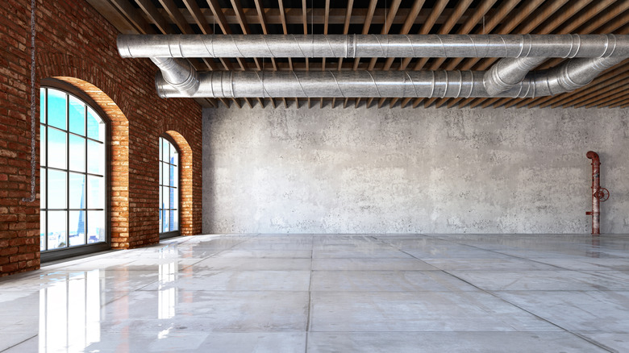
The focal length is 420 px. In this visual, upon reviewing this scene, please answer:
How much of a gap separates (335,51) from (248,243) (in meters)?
4.35

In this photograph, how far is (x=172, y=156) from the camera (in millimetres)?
10844

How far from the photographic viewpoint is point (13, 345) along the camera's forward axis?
7.98 feet

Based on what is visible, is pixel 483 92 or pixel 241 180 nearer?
pixel 483 92

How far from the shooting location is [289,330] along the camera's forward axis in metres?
2.70

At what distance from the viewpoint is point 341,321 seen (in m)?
2.90

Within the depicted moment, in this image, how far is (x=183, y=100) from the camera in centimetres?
1050

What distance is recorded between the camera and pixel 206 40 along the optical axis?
6.38 metres

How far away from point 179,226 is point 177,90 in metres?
4.19

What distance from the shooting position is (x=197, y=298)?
357 centimetres

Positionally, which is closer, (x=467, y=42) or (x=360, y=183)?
(x=467, y=42)

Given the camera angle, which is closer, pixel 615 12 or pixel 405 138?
pixel 615 12

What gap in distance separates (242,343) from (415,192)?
33.0 feet

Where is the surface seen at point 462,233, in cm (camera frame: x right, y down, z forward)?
(419, 161, 1188)

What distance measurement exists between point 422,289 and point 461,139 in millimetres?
8975

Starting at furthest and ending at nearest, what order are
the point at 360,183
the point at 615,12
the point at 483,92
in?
the point at 360,183 → the point at 483,92 → the point at 615,12

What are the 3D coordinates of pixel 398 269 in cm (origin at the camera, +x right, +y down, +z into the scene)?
(104, 115, 516)

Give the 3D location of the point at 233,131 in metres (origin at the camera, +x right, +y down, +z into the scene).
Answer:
(-2.34, -1.29, 12.12)

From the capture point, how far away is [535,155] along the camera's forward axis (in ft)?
39.5

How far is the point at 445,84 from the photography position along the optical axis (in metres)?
8.65

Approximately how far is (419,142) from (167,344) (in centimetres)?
1053

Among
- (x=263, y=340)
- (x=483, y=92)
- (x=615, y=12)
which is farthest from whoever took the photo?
(x=483, y=92)

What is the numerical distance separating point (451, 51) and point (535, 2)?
4.27 feet
